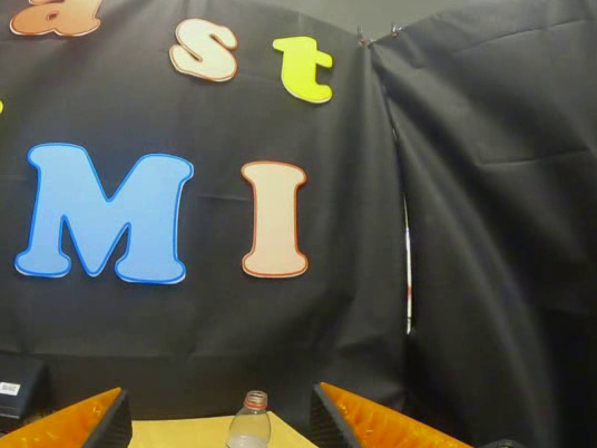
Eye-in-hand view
Please identify which of point (x=287, y=81) and point (x=419, y=372) is nearest the camera.
point (x=419, y=372)
If you measured from the camera, would point (x=126, y=229) or point (x=498, y=153) be closer?
point (x=126, y=229)
is the camera less than 40 cm away from point (x=477, y=133)
Write 1 for yes and 0 for no.
0
